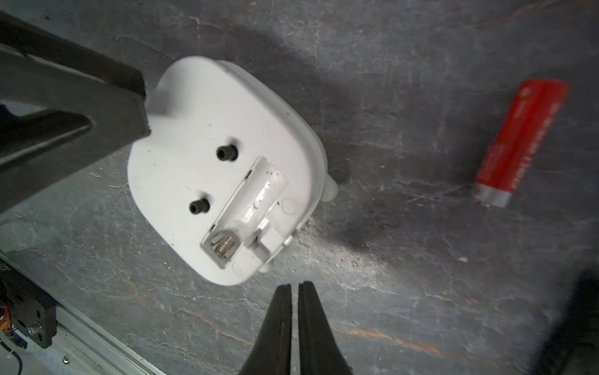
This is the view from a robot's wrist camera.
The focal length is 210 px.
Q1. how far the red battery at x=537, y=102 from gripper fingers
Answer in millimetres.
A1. Around 122 millimetres

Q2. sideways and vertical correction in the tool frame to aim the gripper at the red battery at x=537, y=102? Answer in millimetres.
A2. 92 millimetres to the right and 77 millimetres up

